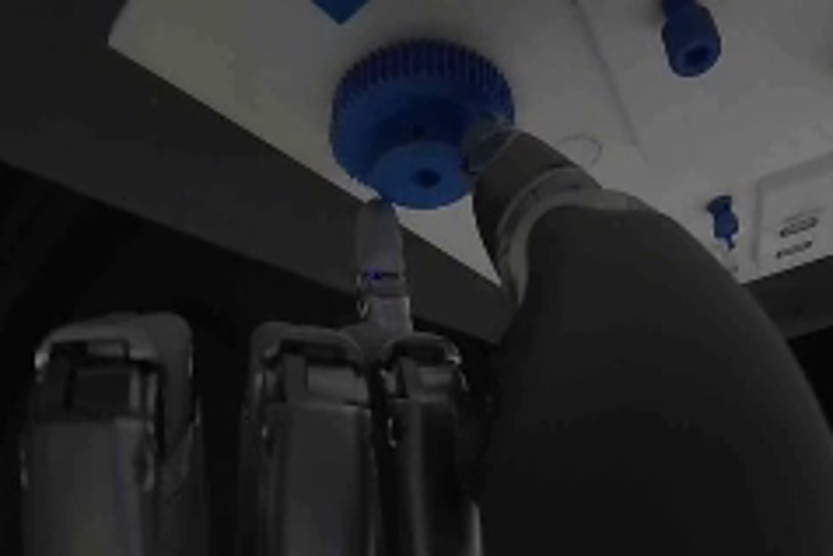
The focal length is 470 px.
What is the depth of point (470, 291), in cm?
32.1
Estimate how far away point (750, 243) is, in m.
0.276
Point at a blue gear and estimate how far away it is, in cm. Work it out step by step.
Pixel: (400, 113)
Edge pixels: (371, 186), (461, 48)
Apparent span = √((461 − 371)² + (186 − 48)²) = 165 px
Real span ≈ 4.5 cm
Distance = focal length × real span ÷ apparent span = 470 × 4.5 ÷ 165 = 12.8 cm
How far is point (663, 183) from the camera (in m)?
0.207
